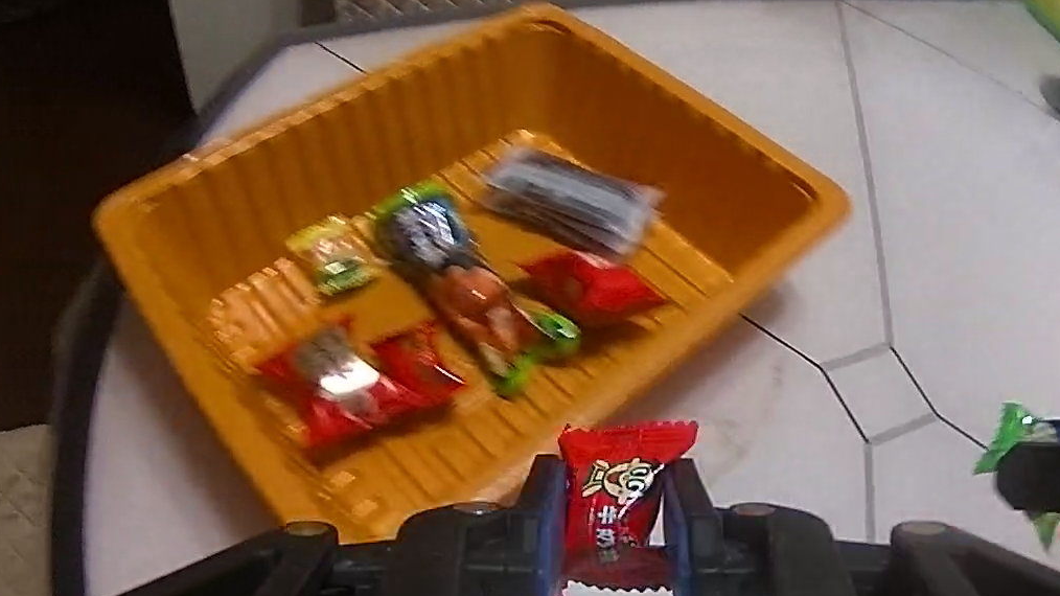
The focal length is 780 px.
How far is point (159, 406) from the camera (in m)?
0.303
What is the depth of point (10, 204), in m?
1.293
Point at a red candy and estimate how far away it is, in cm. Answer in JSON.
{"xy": [594, 290], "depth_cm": 33.4}
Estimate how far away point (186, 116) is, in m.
1.505
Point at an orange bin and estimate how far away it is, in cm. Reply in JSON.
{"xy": [193, 238], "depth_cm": 32.0}
